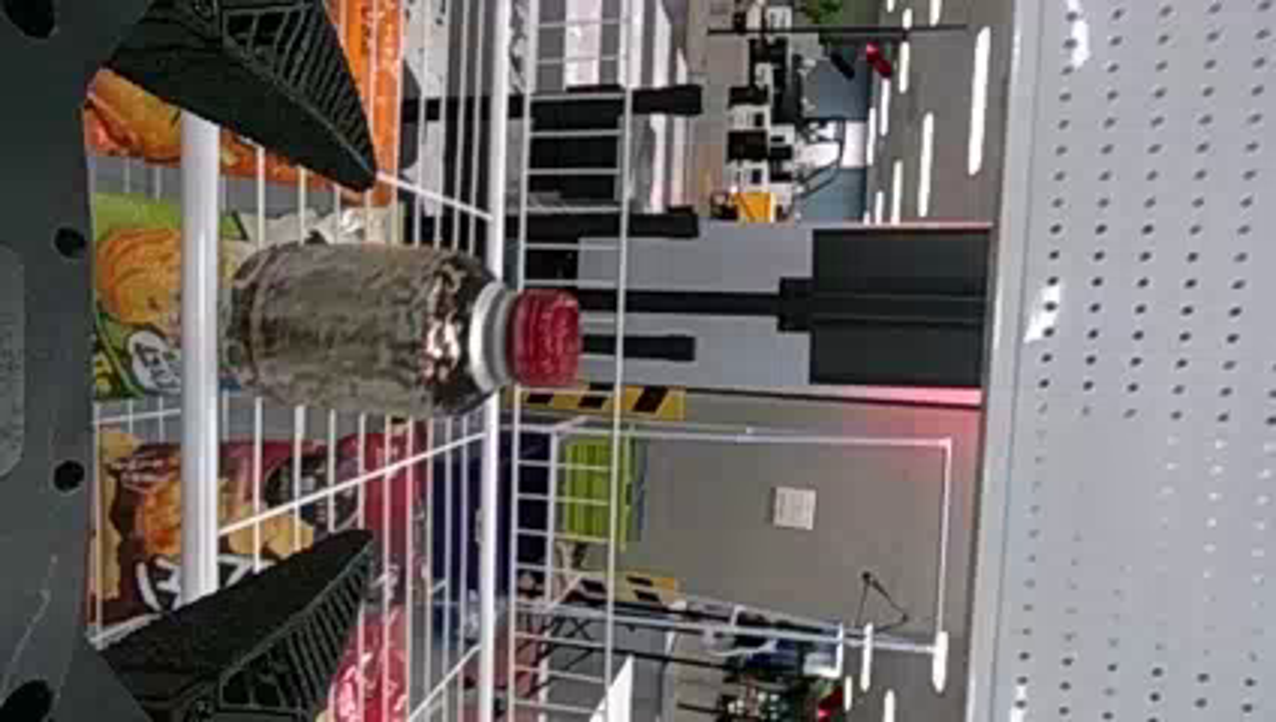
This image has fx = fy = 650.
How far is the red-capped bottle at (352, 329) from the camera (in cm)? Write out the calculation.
Real span: about 13.1 cm
Edges: (223, 326), (578, 335)
Span in the image = sqrt((578 - 223)^2 + (335 - 326)^2) = 355 px
Distance from the camera = focal length * real span / span in the image = 650 * 13.1 / 355 = 24.0 cm
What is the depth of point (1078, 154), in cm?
39.3
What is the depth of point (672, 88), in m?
1.590
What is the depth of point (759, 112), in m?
8.527
